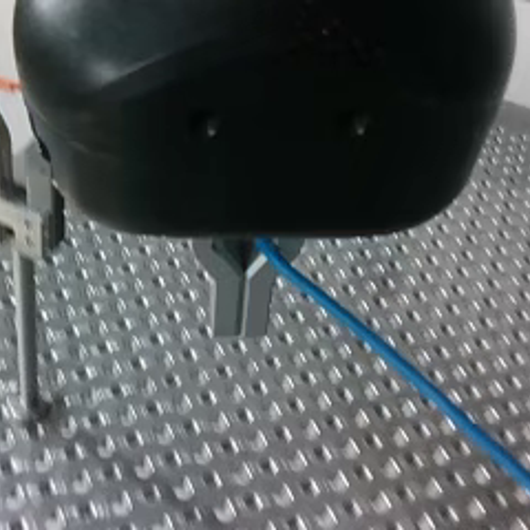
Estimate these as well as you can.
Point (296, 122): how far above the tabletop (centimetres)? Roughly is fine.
23
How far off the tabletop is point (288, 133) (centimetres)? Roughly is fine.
23
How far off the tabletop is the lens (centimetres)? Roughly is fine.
27
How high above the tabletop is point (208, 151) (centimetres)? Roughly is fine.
22
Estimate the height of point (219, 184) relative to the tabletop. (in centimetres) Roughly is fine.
22
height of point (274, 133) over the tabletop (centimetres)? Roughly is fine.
23
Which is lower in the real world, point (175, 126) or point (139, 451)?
point (139, 451)
